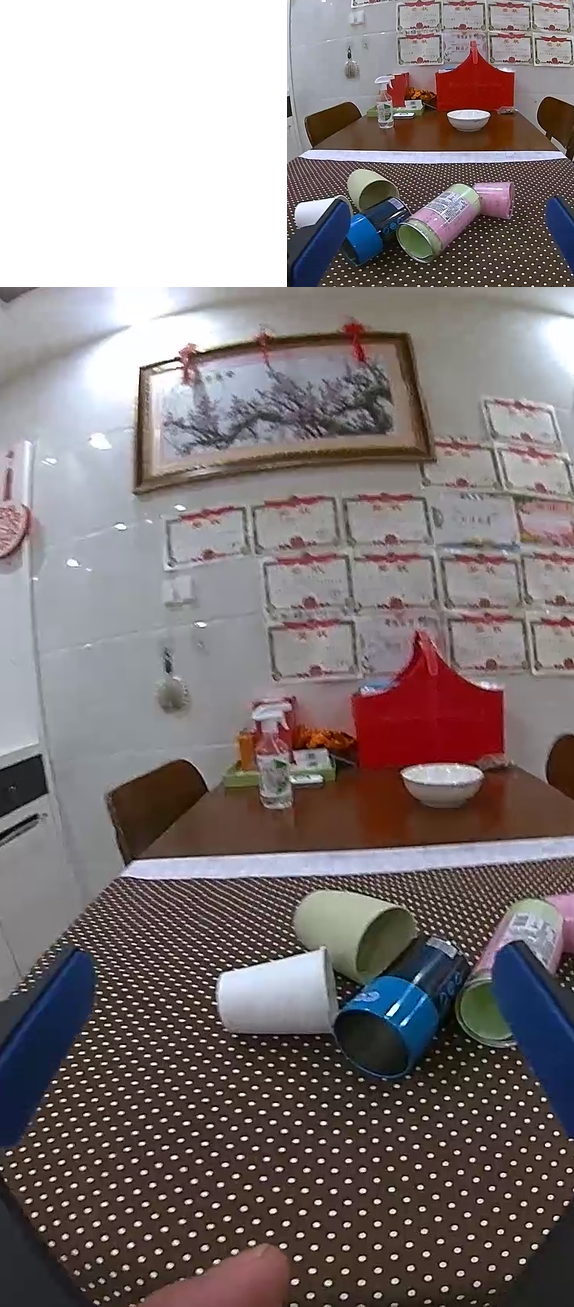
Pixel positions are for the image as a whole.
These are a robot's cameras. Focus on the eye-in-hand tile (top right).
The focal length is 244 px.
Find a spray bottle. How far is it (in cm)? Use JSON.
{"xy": [385, 104], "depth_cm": 106.6}
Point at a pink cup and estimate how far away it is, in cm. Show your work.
Position in the image: (496, 199)
Endpoints: (493, 182), (493, 217)
Size in pixels = 217 - 182 = 35 px
Real size: about 6.3 cm
Distance from the camera = focal length * real size / size in pixels = 244 * 6.3 / 35 = 43.9 cm
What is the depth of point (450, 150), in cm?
77.1
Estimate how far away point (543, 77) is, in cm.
146.7
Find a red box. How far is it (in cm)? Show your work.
Position in the image: (474, 91)
Endpoints: (435, 76), (514, 76)
Size in pixels = 514 - 435 = 79 px
Real size: about 44.0 cm
Distance from the camera = focal length * real size / size in pixels = 244 * 44.0 / 79 = 135.9 cm
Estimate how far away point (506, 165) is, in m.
0.655
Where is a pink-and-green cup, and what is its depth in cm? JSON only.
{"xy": [441, 223], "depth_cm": 33.9}
